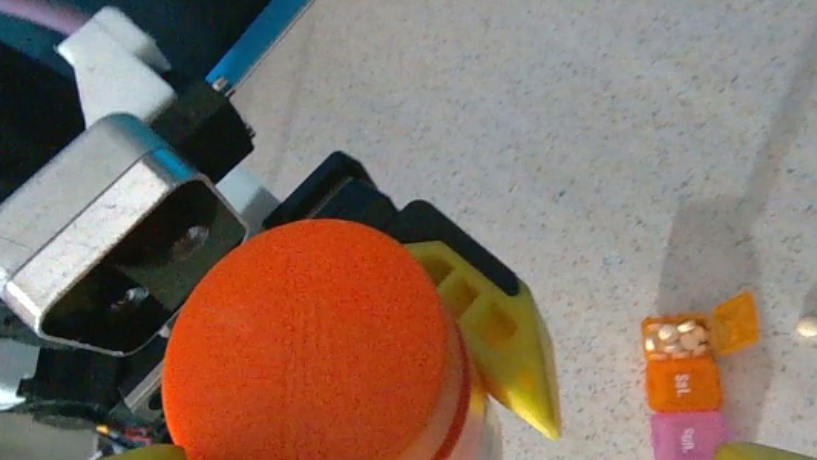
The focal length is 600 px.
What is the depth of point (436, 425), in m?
0.093
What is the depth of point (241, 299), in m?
0.098
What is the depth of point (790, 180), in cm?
37.6
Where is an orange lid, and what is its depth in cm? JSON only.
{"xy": [311, 382], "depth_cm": 9.2}
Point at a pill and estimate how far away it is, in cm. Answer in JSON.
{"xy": [810, 325], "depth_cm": 34.3}
